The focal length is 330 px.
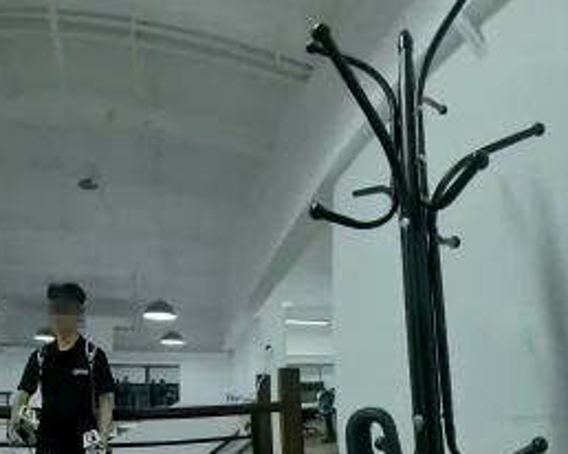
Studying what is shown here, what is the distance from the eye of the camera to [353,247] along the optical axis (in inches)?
56.60

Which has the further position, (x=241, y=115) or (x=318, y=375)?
(x=318, y=375)

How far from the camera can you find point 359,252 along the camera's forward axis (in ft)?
4.460

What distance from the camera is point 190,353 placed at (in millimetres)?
6887

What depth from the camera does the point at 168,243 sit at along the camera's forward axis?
6293mm

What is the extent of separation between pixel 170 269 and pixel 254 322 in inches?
97.91

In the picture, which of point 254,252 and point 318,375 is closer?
point 254,252

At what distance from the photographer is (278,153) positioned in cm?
353.2

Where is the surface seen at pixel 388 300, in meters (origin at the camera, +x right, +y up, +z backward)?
(0.331, -0.238, -1.050)

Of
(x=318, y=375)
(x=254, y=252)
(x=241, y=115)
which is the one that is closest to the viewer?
(x=241, y=115)

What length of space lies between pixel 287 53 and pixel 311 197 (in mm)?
1312

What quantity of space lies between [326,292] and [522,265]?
4930 mm

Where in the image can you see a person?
(69, 391)

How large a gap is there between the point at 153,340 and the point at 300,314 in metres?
3.445

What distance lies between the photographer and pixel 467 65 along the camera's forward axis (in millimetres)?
897

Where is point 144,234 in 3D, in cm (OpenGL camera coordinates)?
(-232.6, -6.6, -603.4)

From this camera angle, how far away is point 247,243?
15.920 ft

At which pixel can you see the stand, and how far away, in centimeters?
[421,303], 37.9 centimeters

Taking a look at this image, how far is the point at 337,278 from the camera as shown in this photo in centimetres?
155.2
